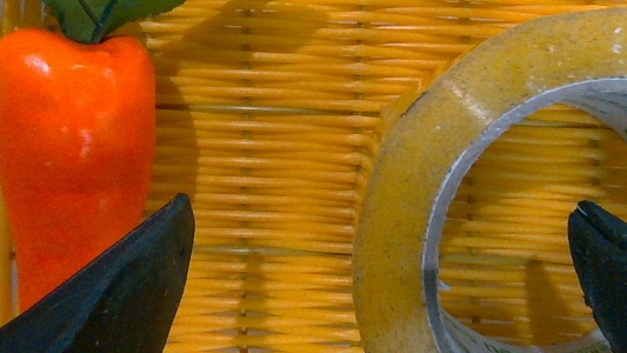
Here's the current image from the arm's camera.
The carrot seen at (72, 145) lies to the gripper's left.
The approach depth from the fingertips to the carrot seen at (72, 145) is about 0.6 inches.
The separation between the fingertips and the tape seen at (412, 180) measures 0.5 inches.
